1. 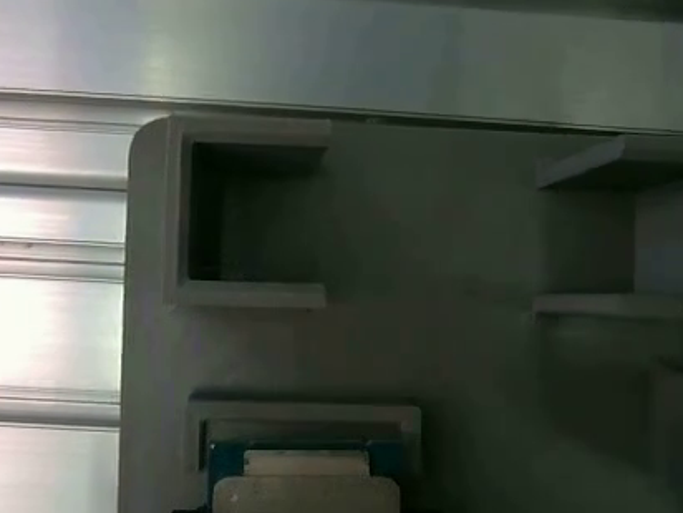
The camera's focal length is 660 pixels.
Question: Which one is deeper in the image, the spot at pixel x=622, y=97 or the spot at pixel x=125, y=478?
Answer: the spot at pixel x=622, y=97

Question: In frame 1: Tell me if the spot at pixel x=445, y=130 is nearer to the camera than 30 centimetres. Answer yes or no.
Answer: yes

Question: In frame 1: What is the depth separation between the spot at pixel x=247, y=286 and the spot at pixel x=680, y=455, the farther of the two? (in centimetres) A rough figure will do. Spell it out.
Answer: four centimetres

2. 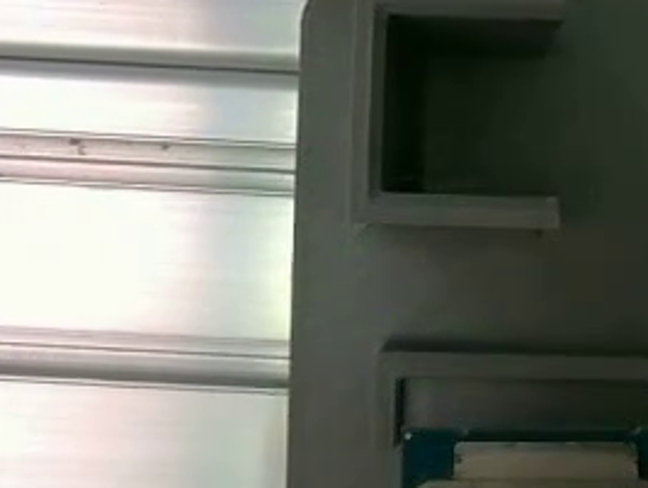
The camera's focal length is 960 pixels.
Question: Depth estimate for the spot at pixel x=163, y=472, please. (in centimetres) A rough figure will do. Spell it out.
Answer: twenty centimetres

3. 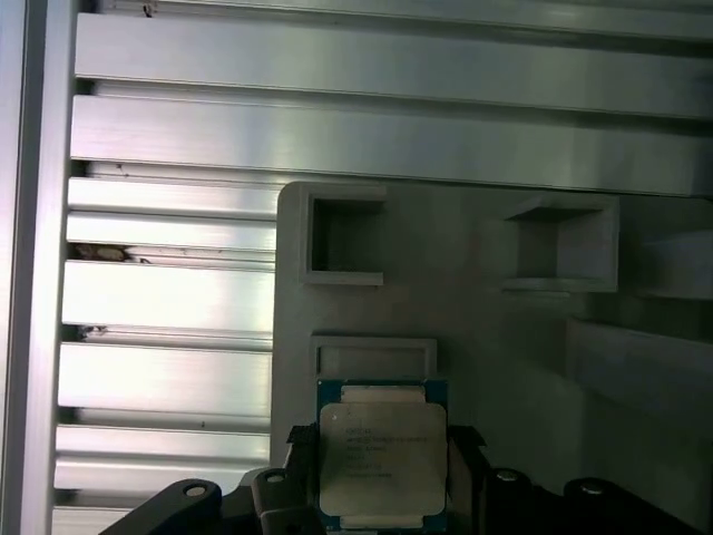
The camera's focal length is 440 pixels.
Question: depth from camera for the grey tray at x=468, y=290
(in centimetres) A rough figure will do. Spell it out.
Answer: twenty-one centimetres

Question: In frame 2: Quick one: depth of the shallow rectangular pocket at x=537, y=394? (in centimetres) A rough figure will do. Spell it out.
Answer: seventeen centimetres

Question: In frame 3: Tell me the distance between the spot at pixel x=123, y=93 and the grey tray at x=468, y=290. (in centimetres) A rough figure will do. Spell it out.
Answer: nineteen centimetres

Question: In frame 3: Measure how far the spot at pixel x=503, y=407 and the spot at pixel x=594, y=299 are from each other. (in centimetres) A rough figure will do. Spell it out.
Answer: seven centimetres

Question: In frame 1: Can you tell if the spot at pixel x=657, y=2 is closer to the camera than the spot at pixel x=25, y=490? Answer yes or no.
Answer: no

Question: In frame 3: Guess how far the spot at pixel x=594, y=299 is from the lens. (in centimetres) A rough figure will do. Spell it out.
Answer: twenty-one centimetres

